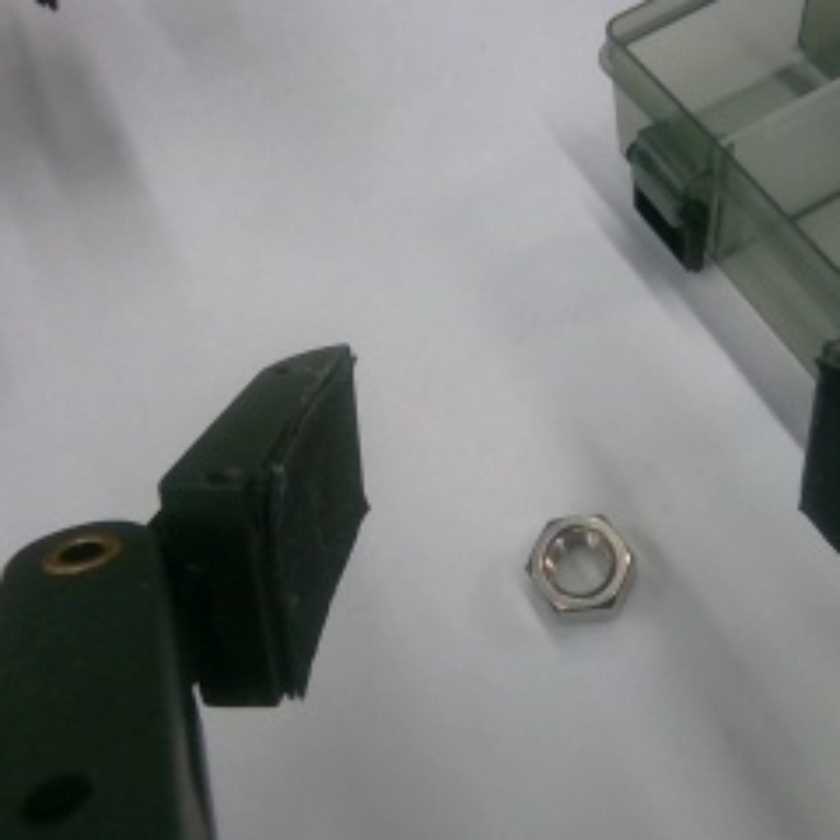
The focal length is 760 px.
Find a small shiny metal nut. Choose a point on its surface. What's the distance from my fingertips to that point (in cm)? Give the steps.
Where the fingertips would meet: pixel (590, 464), depth ≈ 11.2 cm
Small shiny metal nut: pixel (575, 533), depth ≈ 16.7 cm
Forward = object depth − fingertip depth = 16.7 − 11.2 = 5.5 cm
Right of the fingertips ≈ 0.1 cm
Down from the fingertips ≈ 1.8 cm
Distance = √(forward² + right² + down²) = √(5.5² + 0.1² + 1.8²) = 5.8 cm
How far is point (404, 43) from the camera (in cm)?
25.7
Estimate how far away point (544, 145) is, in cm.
22.7
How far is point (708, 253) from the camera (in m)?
0.189
